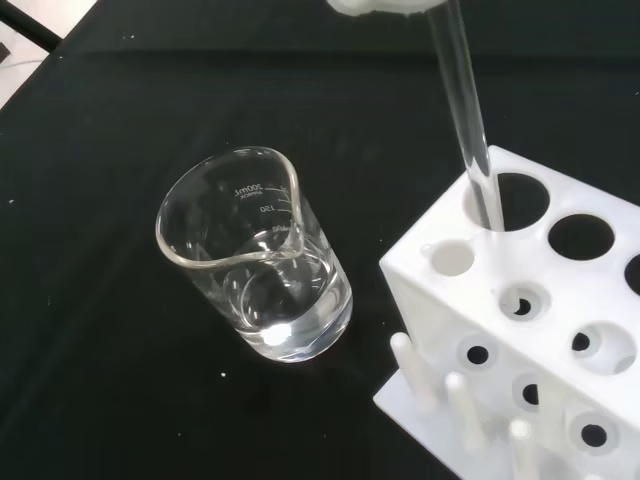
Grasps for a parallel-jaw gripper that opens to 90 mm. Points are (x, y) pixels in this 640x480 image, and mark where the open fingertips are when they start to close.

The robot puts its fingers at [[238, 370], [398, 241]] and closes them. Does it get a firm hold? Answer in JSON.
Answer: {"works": false, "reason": "slips"}

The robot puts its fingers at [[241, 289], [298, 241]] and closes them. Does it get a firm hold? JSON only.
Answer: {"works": false, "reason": "too_narrow"}

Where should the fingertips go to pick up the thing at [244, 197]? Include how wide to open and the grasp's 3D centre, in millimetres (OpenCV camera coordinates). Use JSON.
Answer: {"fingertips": [[171, 294], [328, 189]], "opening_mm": 89, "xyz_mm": [-34, 0, 290]}

